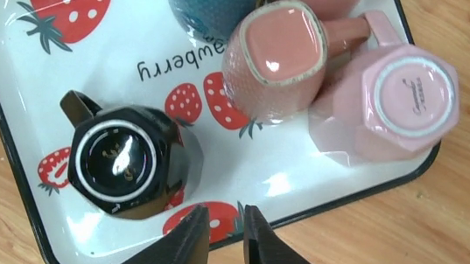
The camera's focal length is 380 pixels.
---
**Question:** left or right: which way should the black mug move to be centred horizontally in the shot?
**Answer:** right

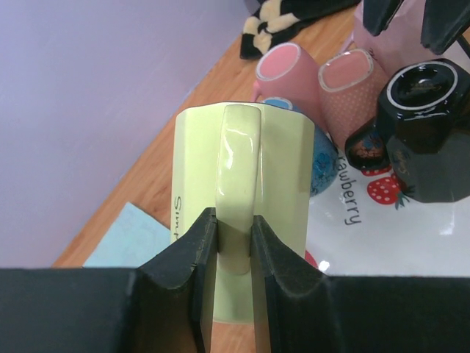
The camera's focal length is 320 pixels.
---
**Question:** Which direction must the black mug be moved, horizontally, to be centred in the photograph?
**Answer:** left

